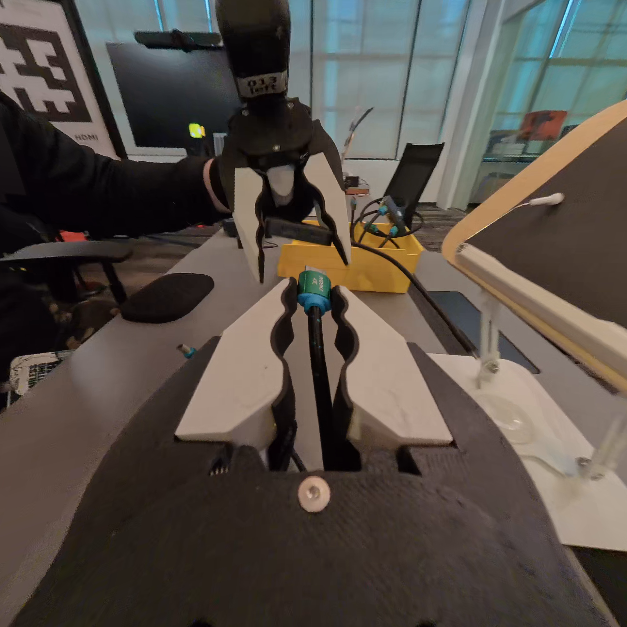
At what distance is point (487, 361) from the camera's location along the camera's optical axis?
1.152 feet

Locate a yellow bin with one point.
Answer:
(353, 271)

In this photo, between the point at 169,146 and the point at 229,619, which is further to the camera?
the point at 169,146

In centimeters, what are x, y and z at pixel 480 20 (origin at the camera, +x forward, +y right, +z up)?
(375.4, 238.9, 418.8)

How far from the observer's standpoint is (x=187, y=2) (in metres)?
3.66

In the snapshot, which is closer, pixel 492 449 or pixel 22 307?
pixel 492 449

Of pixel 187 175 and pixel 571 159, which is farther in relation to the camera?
pixel 187 175

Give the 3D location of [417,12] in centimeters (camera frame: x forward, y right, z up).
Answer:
(381.0, 151.1, 435.9)

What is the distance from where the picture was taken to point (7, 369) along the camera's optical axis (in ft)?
1.02

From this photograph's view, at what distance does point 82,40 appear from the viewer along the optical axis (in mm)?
567

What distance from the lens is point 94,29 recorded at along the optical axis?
3635 millimetres

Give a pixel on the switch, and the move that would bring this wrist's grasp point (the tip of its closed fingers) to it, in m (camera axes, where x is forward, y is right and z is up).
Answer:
[295, 232], offset (0.069, -0.016, 0.053)

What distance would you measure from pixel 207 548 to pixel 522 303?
0.26 metres

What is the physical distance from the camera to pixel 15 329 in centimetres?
32.7

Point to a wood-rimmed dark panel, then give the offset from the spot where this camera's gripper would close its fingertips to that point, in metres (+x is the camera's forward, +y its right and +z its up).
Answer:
(542, 220), offset (0.105, 0.224, 0.076)

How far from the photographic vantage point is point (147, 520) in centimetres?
4.6

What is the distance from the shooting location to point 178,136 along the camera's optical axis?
327.5 centimetres

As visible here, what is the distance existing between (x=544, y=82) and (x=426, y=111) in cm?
165.1

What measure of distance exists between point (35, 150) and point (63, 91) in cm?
42.3

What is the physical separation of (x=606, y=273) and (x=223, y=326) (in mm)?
469
